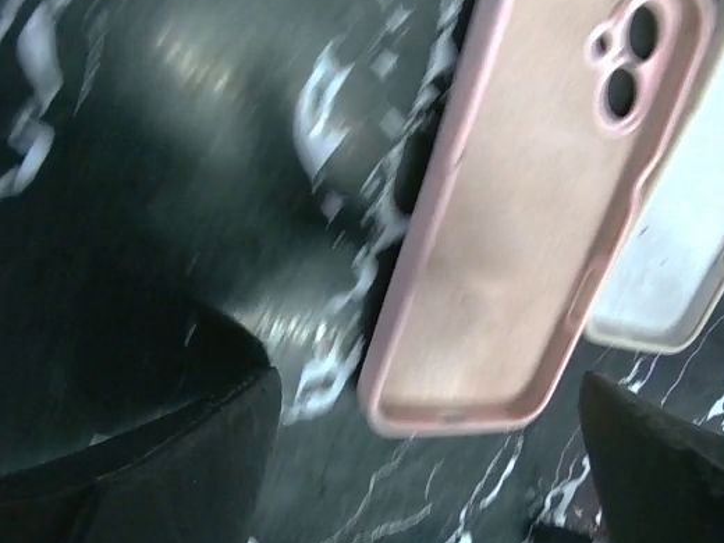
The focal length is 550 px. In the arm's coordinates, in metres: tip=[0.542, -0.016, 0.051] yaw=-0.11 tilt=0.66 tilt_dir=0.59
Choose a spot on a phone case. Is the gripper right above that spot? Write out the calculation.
Phone case: at (546, 153)
Going straight down, the gripper lands at: (395, 352)
Error right in the picture ≈ 0.051 m
Error up in the picture ≈ 0.054 m
Picture right, in the arm's axes = (cos(yaw), sin(yaw)) = (cos(-0.11), sin(-0.11)) = (0.994, -0.110)
Picture up, in the arm's axes = (-sin(yaw), cos(yaw)) = (0.110, 0.994)
Move = error right × picture right + error up × picture up = 0.051 × (0.994, -0.110) + 0.054 × (0.110, 0.994) = (0.057, 0.048) m
Goal = tip + move = (0.542, -0.016) + (0.057, 0.048) = (0.599, 0.032) m
Length of the move = √(0.057² + 0.048²) = 0.075 m
Lined up (within 0.02 m)? 0.075 ≥ 0.02, so no
